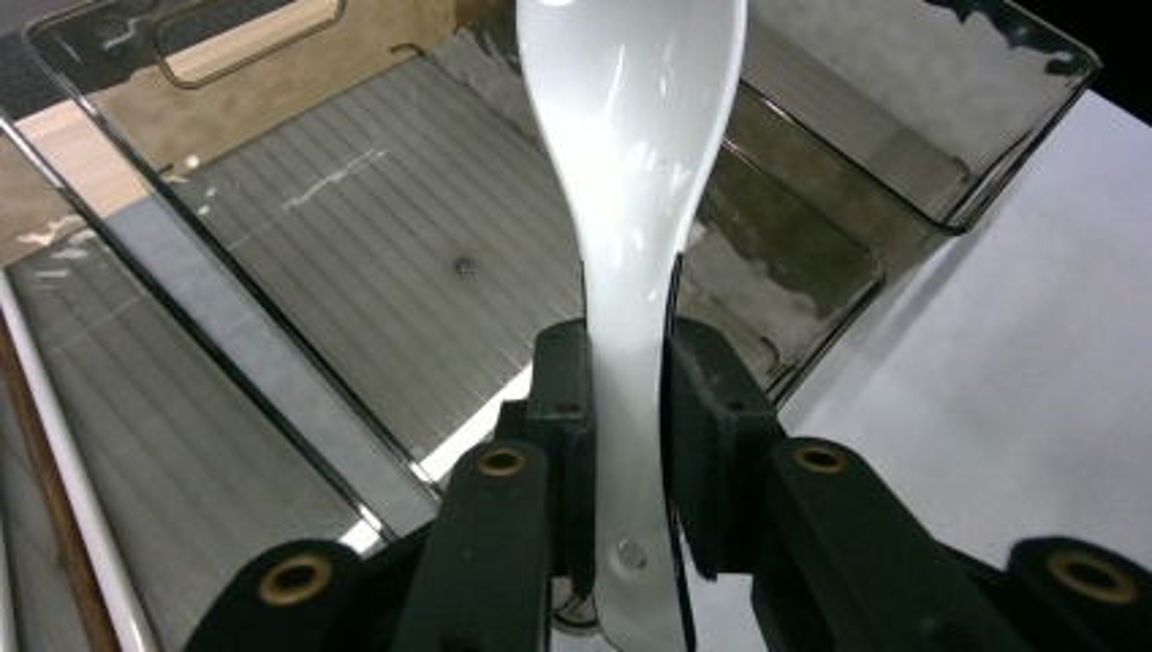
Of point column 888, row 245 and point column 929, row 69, point column 929, row 69 is lower.
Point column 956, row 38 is 2.0 inches above the work surface.
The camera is 8.9 inches above the work surface.
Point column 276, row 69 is 0.8 inches above the work surface.
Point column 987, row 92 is 1.5 inches above the work surface.
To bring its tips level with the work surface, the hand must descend 4.9 inches.
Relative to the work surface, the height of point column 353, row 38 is 0.7 inches.
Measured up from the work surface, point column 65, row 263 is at 0.0 inches.
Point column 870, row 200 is 2.8 inches above the work surface.
